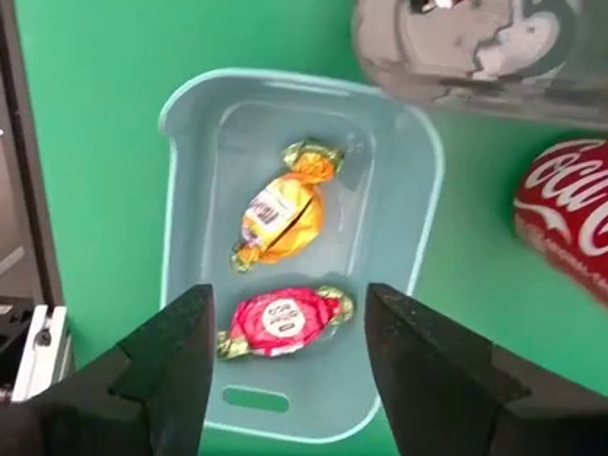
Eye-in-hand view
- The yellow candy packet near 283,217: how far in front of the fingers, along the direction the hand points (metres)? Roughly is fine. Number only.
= 0.11
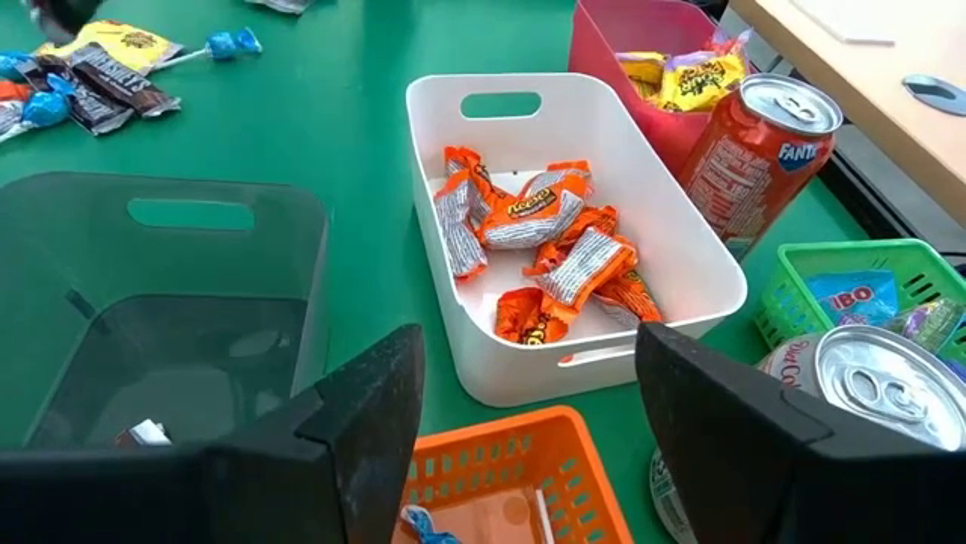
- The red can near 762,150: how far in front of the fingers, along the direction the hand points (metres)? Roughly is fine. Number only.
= 0.16
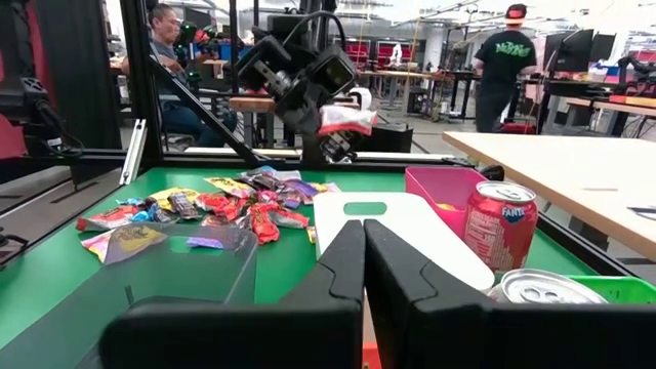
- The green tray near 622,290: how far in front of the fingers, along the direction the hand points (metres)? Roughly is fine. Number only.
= 0.16
